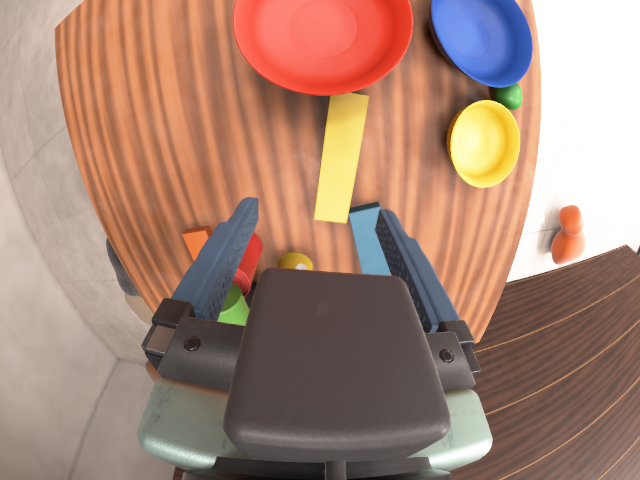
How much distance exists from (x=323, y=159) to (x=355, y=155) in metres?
0.039

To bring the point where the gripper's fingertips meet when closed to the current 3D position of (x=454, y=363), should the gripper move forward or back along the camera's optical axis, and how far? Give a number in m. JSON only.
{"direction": "back", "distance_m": 0.112}

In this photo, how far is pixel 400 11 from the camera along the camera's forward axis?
17.6 centimetres

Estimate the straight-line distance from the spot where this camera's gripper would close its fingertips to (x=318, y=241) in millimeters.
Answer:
212

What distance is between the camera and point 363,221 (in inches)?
13.41

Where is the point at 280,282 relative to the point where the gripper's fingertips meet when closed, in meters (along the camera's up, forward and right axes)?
(-0.026, -0.121, -0.006)

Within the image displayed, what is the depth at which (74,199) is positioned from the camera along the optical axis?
3.744 ft

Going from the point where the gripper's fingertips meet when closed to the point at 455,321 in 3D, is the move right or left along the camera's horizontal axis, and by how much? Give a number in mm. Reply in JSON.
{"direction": "right", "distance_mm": 51}

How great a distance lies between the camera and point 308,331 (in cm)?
3.8

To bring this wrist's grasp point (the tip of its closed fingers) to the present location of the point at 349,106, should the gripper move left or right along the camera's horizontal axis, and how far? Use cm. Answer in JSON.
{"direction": "right", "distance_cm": 3.5}

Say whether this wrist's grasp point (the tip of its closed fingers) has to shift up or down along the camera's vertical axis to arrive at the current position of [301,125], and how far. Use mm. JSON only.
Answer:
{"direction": "up", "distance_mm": 124}

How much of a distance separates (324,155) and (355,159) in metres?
0.038

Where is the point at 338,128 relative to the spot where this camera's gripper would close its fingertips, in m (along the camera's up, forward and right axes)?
(0.113, 0.108, 0.023)

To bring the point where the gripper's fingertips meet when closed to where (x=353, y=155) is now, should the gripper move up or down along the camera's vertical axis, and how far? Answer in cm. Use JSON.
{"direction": "up", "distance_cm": 8.5}

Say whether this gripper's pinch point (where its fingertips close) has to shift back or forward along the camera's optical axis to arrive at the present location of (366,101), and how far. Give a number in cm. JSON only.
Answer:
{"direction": "forward", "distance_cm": 9.0}

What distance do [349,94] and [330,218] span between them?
0.163 meters

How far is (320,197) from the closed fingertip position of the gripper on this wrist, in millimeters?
159

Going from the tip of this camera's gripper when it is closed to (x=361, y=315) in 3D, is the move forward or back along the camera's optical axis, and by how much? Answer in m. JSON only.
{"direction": "back", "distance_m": 0.126}

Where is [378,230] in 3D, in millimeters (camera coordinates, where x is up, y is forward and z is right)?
(6, 163, 39)

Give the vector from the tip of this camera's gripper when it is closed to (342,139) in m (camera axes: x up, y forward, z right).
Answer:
(0.102, 0.115, 0.028)
